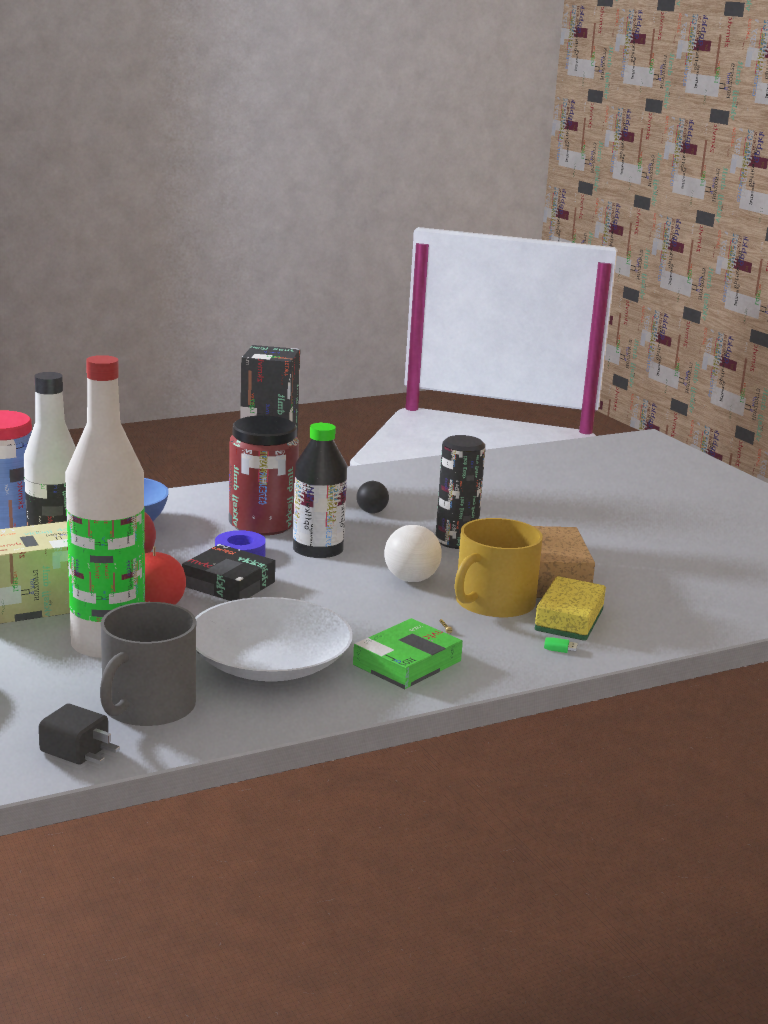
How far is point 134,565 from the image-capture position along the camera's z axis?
1372mm

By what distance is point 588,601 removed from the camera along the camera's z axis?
4.950ft

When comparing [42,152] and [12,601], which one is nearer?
[12,601]

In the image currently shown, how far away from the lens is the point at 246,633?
144.2cm

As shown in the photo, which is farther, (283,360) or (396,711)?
(283,360)

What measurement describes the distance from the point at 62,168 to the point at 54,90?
212 mm

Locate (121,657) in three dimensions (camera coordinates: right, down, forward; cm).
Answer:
(-23.6, 13.1, 123.7)

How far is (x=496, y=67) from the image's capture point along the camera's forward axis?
4465 millimetres

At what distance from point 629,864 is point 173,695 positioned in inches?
48.16

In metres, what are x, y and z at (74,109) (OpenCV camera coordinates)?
(-0.866, -1.127, 3.846)

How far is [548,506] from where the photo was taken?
186.1 centimetres

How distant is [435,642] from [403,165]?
326.1cm

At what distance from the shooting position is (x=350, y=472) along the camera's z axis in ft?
6.378

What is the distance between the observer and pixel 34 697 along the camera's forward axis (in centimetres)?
130.9

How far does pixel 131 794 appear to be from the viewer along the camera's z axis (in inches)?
47.06

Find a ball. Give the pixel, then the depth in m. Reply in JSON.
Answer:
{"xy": [413, 553], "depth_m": 1.566}

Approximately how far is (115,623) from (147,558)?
0.587ft

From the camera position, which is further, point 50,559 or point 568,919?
point 568,919
